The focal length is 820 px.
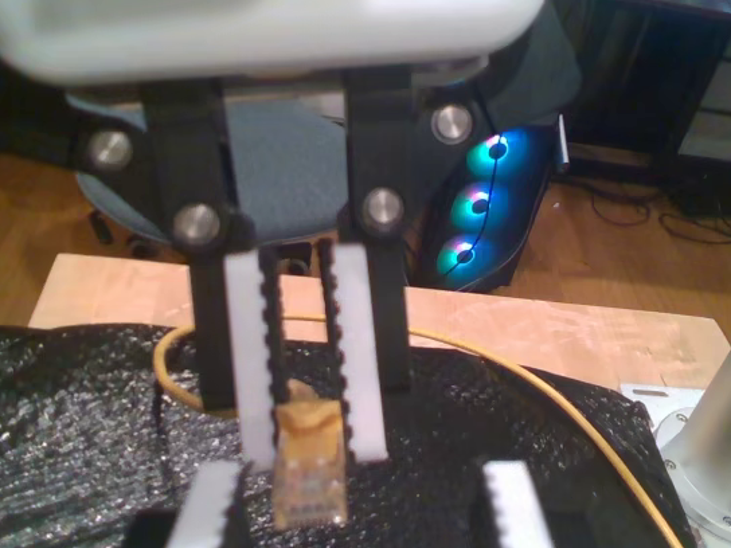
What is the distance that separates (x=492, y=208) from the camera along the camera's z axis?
5.738ft

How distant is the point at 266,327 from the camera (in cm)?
15.6

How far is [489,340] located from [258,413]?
0.556 metres

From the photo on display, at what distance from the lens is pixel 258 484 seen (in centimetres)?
45.0

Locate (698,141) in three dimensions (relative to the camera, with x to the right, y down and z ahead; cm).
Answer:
(100.0, -39.7, 247.1)

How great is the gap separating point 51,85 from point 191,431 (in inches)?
14.00

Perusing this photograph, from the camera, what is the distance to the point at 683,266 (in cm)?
226.5

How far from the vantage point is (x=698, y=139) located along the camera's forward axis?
246.4 cm

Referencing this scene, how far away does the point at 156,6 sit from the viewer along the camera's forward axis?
13.3 cm

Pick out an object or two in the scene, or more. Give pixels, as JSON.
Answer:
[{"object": "plug", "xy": [309, 477]}]

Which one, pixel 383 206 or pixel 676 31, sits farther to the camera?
pixel 676 31

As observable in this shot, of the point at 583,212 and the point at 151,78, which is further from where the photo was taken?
the point at 583,212

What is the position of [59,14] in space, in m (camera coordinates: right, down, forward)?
(-0.049, -0.041, 0.133)

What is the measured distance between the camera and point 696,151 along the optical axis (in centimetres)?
249.1

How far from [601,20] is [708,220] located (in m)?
0.925

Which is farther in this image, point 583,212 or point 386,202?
point 583,212

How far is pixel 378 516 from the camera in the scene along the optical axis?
447mm

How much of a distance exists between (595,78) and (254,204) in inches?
55.84
